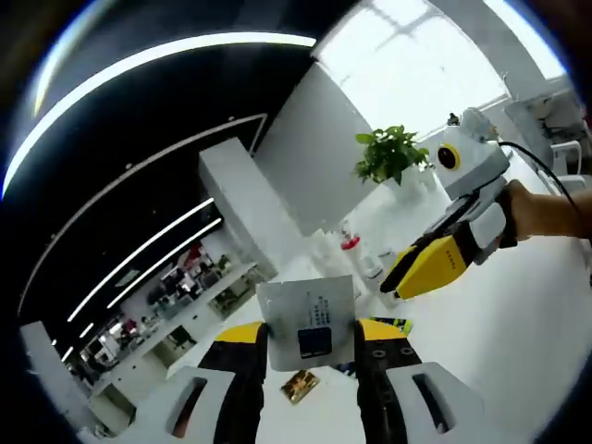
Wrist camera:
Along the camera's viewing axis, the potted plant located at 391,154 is 2.4 ft out.
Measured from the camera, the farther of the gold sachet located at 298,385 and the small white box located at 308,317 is the gold sachet.
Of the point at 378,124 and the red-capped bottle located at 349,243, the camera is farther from the point at 378,124.
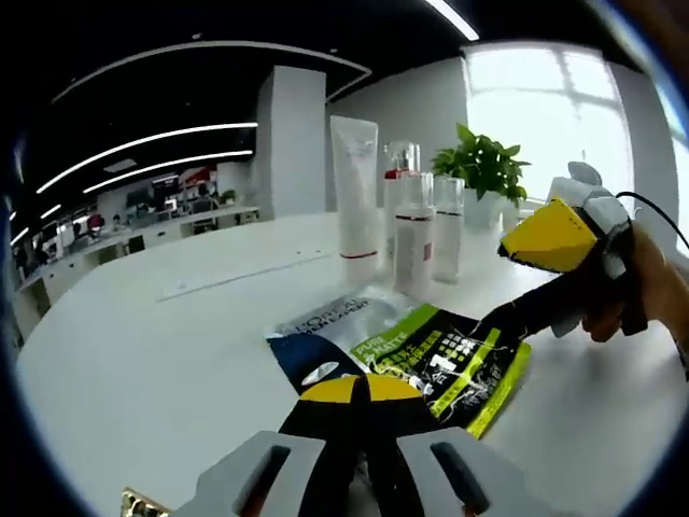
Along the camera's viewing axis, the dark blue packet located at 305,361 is 0.4 ft out.
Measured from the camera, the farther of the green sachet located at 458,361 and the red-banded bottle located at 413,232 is the red-banded bottle.
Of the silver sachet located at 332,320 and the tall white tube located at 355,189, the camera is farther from the tall white tube.
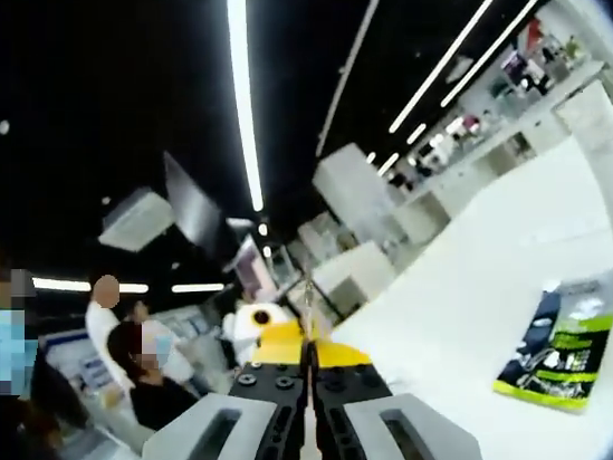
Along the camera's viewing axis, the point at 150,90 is 5.1 ft out.
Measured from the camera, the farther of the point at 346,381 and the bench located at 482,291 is the bench located at 482,291.
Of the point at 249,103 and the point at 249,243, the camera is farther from the point at 249,103.
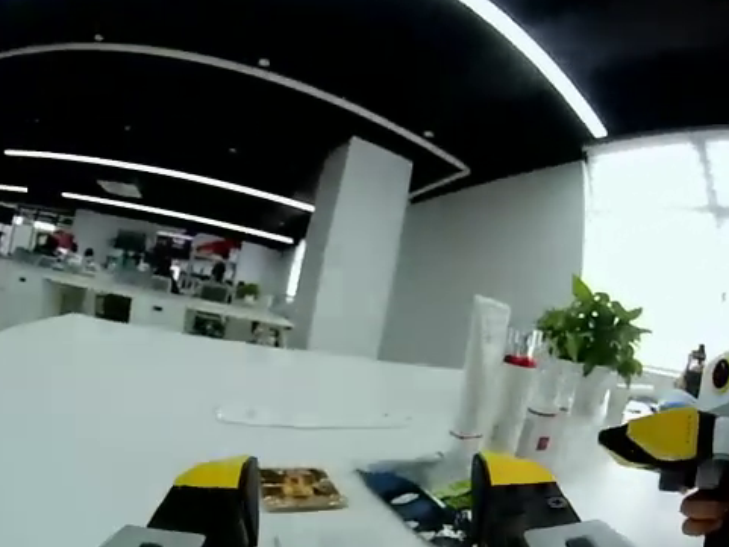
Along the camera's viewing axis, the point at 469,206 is 10.6 ft out.
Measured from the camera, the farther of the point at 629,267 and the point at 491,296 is the point at 491,296.
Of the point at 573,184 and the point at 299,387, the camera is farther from the point at 573,184.
